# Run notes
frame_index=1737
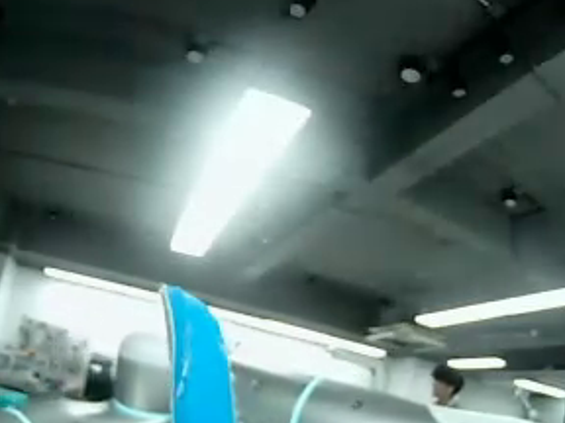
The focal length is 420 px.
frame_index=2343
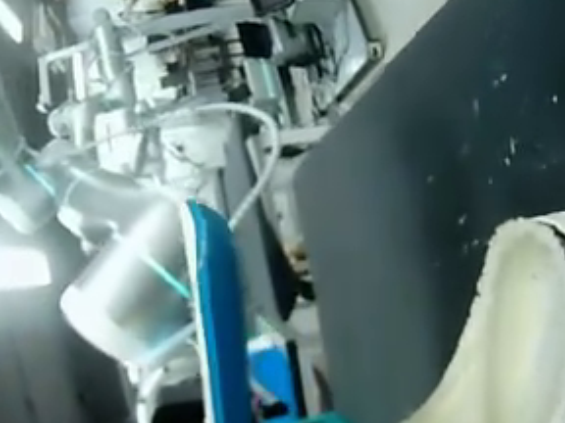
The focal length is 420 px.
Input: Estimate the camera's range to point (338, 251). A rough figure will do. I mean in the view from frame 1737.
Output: About 4.0m.
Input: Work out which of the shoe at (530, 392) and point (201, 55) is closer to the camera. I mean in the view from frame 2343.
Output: The shoe at (530, 392).
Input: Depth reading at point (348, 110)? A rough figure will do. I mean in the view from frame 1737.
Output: About 2.6m.
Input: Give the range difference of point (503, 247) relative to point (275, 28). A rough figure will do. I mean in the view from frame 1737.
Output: About 0.9m.
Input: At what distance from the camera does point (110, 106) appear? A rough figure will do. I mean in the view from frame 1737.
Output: About 2.7m.
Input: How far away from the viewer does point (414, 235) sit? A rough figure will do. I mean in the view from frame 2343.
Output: About 0.3m.
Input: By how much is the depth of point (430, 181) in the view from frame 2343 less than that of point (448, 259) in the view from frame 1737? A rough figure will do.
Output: 3.3m.
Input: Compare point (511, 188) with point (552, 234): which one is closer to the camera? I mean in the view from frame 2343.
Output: Point (552, 234).
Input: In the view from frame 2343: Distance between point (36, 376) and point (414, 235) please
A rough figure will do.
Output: About 4.4m.
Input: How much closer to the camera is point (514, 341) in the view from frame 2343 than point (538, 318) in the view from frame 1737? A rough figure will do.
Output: 3.8m.
